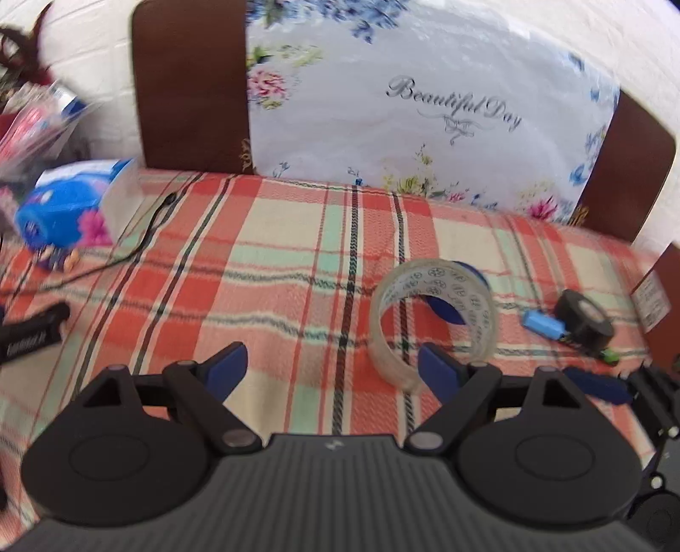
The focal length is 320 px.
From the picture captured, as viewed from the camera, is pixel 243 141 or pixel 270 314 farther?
pixel 243 141

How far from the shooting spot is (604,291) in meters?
0.29

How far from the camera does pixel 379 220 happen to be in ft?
1.05

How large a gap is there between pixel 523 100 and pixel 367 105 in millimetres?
187

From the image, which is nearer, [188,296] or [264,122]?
[188,296]

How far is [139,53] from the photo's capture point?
0.863 ft

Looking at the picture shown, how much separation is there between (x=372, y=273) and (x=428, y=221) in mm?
107

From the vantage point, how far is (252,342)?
0.21 m

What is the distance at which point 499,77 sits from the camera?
26.4 centimetres

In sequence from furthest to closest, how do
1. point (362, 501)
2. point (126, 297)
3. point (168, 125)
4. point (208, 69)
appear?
point (168, 125), point (208, 69), point (126, 297), point (362, 501)

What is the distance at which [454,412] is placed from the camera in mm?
67

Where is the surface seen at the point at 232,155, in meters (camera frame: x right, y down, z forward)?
(-0.123, -0.147, 0.362)

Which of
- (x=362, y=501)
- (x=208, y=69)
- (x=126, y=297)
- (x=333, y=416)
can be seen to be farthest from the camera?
(x=208, y=69)

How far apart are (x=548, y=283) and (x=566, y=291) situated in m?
0.03

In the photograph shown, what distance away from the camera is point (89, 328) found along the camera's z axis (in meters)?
0.20

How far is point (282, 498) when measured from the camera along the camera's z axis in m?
0.04

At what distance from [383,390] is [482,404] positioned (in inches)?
5.42

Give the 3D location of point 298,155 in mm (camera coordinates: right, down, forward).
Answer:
(-38, -141, 361)

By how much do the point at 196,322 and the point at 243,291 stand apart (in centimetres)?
4.5

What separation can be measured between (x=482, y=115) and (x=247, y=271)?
11.96 inches

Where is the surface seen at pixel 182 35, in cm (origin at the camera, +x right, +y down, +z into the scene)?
(-16.6, -26.7, 25.2)

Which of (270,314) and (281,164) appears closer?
(270,314)

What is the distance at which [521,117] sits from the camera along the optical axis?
293mm
